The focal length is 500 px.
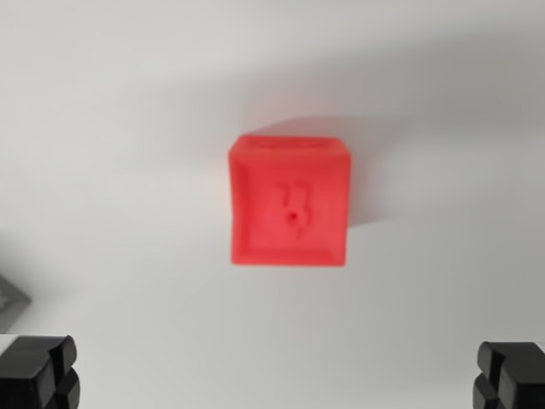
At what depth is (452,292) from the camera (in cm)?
28.9

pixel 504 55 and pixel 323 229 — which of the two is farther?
pixel 504 55

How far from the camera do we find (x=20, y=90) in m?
0.268

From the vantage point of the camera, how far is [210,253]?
0.289 m

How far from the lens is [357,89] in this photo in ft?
0.856

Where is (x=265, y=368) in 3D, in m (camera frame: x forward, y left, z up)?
(0.308, 0.005, -0.101)

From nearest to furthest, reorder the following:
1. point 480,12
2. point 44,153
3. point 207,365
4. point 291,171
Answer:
point 291,171 < point 480,12 < point 44,153 < point 207,365

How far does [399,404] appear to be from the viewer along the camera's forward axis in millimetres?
312

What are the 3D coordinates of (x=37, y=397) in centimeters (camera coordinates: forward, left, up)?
(9.0, 4.2, -3.4)

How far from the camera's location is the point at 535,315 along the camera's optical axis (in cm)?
29.2

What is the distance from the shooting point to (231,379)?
311 mm

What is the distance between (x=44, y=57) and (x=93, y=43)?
0.027m

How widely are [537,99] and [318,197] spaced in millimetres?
130

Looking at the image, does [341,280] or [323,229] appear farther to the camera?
[341,280]

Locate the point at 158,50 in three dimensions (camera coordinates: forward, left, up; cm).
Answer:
(26.0, 5.7, 7.8)

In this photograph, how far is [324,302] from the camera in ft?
0.965

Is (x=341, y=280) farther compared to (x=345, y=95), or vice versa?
(x=341, y=280)

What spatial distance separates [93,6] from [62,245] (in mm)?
130

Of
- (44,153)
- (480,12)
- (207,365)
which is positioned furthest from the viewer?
(207,365)

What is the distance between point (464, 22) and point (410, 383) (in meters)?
0.209

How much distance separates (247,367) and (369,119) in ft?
0.542

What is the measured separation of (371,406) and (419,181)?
14.6 cm

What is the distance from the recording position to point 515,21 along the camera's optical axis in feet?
0.817
